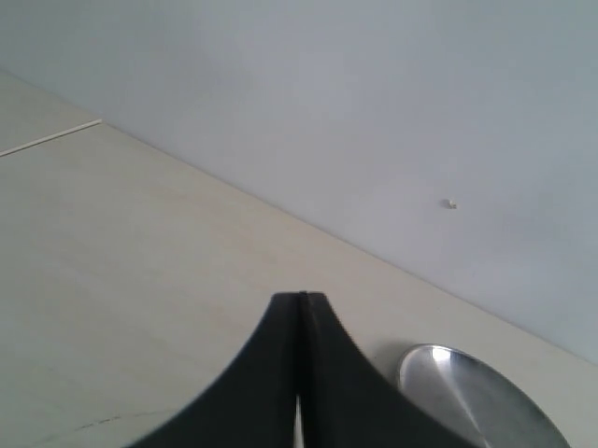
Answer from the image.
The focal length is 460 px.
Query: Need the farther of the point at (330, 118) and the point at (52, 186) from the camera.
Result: The point at (330, 118)
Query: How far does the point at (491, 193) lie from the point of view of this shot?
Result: Roughly 0.608 m
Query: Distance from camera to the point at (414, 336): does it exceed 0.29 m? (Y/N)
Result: Y
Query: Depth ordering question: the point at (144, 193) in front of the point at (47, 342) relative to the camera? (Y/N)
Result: N
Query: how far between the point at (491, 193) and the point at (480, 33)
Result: Roughly 0.204 m
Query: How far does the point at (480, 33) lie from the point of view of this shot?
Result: Roughly 0.525 m
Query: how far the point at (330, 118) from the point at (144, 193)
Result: Roughly 0.259 m
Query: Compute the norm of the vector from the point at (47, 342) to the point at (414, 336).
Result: Roughly 0.395 m
